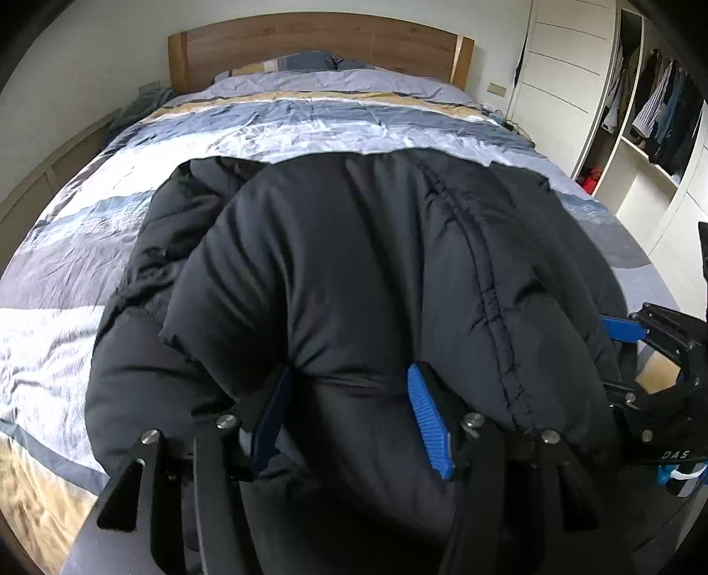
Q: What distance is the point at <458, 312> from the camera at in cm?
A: 10.6
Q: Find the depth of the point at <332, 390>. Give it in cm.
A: 11.0
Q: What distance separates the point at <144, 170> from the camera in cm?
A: 41.6
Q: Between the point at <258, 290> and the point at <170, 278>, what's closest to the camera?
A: point at <258, 290>
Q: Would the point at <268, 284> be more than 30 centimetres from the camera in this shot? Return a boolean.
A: false
